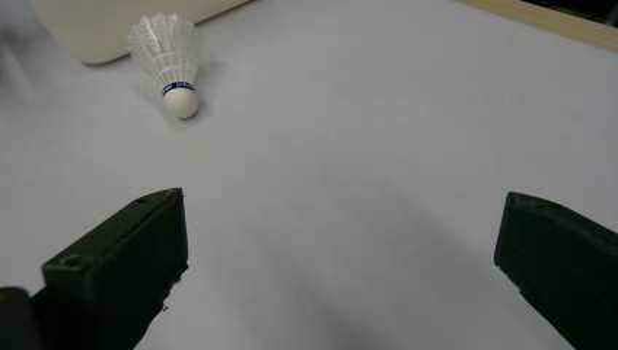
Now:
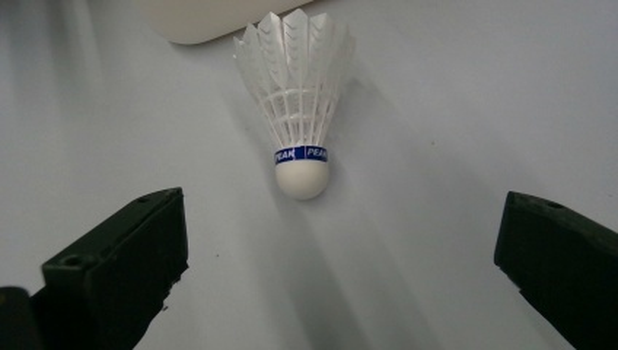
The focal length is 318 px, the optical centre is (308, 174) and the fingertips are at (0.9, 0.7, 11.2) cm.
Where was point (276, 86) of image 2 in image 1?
[154, 53]
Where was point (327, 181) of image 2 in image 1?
[196, 102]
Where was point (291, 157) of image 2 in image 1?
[170, 88]
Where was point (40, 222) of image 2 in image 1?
out of view
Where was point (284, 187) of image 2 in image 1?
[170, 108]
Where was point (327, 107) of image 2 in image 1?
[188, 62]
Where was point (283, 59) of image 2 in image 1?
[155, 38]
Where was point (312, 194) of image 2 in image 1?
[189, 113]
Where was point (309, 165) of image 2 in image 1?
[181, 91]
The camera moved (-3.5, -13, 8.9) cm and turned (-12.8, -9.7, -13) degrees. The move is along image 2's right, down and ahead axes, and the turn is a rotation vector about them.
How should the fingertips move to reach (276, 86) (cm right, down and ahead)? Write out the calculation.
Match in image 1: (154, 53)
Lens distortion: small
Without the rotation = (154, 53) rotated by (12.8, 9.7, 13) degrees = (241, -56)
Disparity in y = -56 - 86 = -142 px
Pixels from centre = -56 - 174 = -230 px
Depth = (focal length * move down - pixels from centre * move ahead) / disparity = (318 * (-13) - (-230) * 8.9) / (-142) = (-4134 - (-2047)) / (-142) = -2087 / (-142) = 14.7 cm
Right of the camera = (x - centre x) * depth / focal length = (276 - 308) * 14.7 / 318 = -1.5 cm
Down from the camera = (y - centre y) * depth / focal length = (86 - 174) * 14.7 / 318 = -4.1 cm
Offset = (right, down, depth) - fingertips = (-1.5, -4.1, 14.7) - (0.9, 0.7, 11.2) = (-2.4, -4.8, 3.5) cm
Between the fingers? no
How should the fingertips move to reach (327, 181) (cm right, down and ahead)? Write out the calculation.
Match in image 1: (196, 102)
Lens distortion: small
Without the rotation = (196, 102) rotated by (12.8, 9.7, 13) degrees = (274, 8)
Disparity in y = 8 - 181 = -173 px
Pixels from centre = 8 - 174 = -166 px
Depth = (focal length * move down - pixels from centre * move ahead) / disparity = (318 * (-13) - (-166) * 8.9) / (-173) = (-4134 - (-1477.4)) / (-173) = -2656.6 / (-173) = 15.4 cm
Right of the camera = (x - centre x) * depth / focal length = (327 - 308) * 15.4 / 318 = 0.9 cm
Down from the camera = (y - centre y) * depth / focal length = (181 - 174) * 15.4 / 318 = 0.3 cm
Offset = (right, down, depth) - fingertips = (0.9, 0.3, 15.4) - (0.9, 0.7, 11.2) = (0.0, -0.4, 4.2) cm
Between the fingers? no
